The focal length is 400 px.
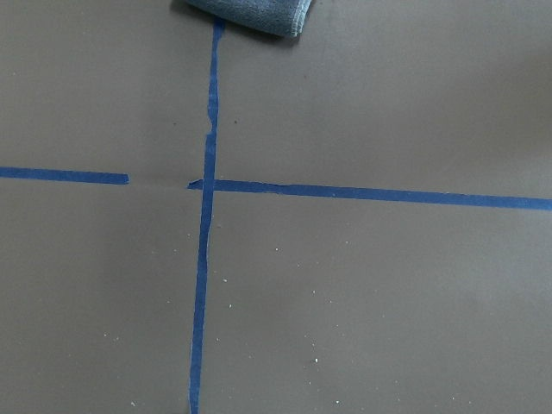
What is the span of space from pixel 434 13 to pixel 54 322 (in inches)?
17.31

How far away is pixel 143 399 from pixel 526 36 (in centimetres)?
47.3

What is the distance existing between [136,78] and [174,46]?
0.045 meters

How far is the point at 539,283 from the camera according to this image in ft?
1.165

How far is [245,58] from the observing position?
356 mm

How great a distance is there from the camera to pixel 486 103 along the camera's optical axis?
35.4 centimetres

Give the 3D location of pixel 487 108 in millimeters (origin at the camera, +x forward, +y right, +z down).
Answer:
(354, 187, -87)

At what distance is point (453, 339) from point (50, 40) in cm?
45.1

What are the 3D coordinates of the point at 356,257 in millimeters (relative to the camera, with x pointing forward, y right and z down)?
(357, 71, 46)

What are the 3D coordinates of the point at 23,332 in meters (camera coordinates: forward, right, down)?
(0.361, -0.230, 0.115)

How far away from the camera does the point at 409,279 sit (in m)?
0.356

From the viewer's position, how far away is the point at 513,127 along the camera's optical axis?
354 millimetres

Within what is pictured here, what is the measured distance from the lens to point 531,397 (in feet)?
1.169

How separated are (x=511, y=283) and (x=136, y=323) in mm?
338

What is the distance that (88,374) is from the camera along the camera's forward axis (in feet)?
1.184

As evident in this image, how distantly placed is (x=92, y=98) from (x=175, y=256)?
160 millimetres

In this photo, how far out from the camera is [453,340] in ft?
1.170

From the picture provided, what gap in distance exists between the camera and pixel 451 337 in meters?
0.356
